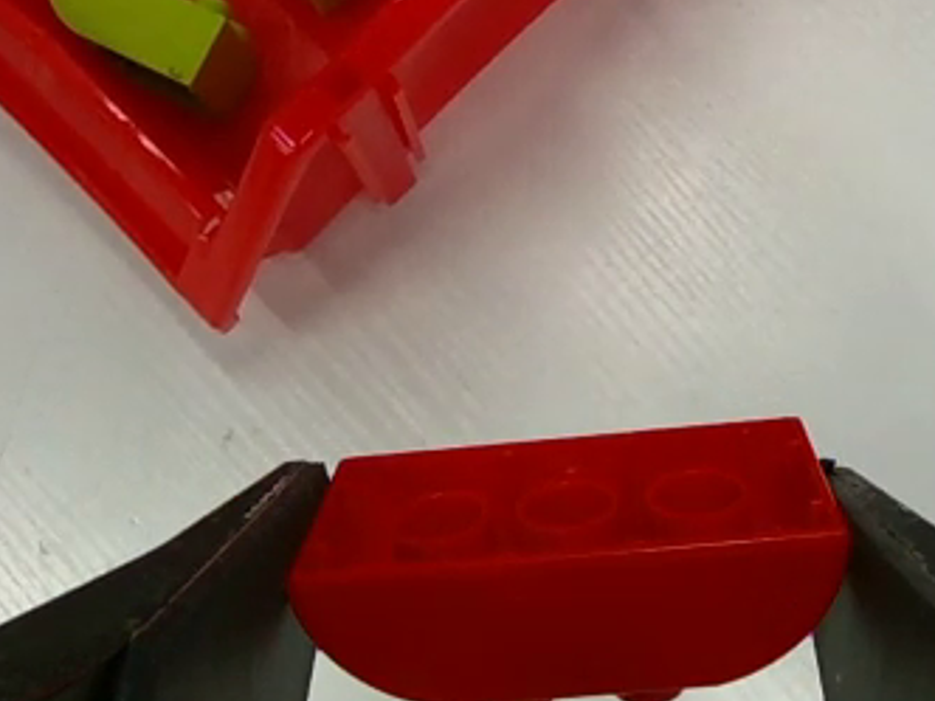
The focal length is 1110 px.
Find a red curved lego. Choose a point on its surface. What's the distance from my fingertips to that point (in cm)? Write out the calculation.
Where the fingertips would meet: at (562, 489), depth ≈ 14.9 cm
Red curved lego: at (649, 564), depth ≈ 12.0 cm
Forward = object depth − fingertip depth = 12.0 − 14.9 = -2.9 cm
Right of the fingertips ≈ 0.9 cm
Down from the fingertips ≈ 0.4 cm
Distance = √(forward² + right² + down²) = √((-2.9)² + 0.9² + 0.4²) = 3.1 cm
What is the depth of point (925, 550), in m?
0.107
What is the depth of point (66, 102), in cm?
25.0
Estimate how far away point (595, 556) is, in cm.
12.0
